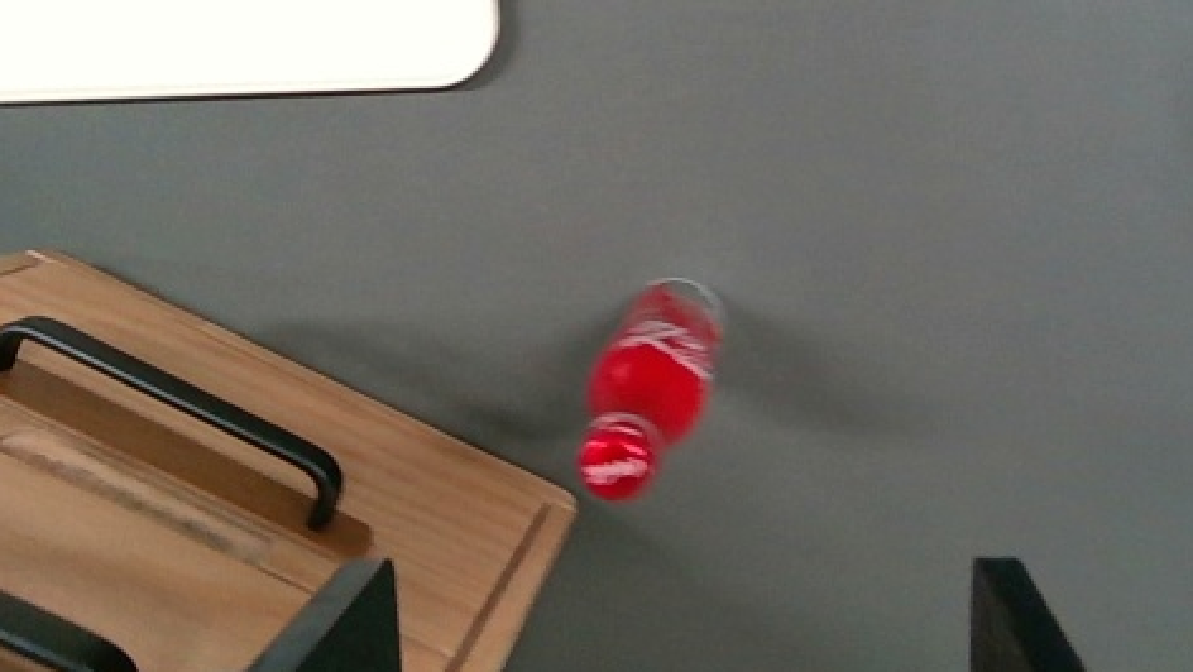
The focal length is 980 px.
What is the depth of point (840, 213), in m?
0.528
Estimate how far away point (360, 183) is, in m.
0.536
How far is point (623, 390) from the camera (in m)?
0.412
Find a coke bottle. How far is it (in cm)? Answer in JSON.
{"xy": [653, 375], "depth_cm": 42.2}
